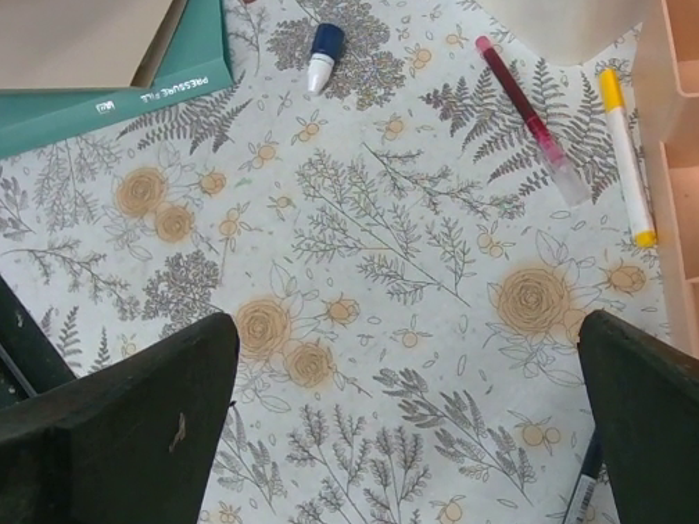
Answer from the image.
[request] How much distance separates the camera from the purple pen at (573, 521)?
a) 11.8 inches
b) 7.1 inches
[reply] a) 11.8 inches
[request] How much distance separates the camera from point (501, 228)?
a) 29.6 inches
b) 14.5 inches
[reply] b) 14.5 inches
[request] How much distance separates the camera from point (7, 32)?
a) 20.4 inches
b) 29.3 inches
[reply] a) 20.4 inches
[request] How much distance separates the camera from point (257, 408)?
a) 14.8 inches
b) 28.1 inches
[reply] a) 14.8 inches
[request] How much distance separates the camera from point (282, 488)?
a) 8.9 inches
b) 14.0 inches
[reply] b) 14.0 inches
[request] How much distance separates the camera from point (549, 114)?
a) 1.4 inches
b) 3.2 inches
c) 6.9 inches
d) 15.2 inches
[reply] d) 15.2 inches
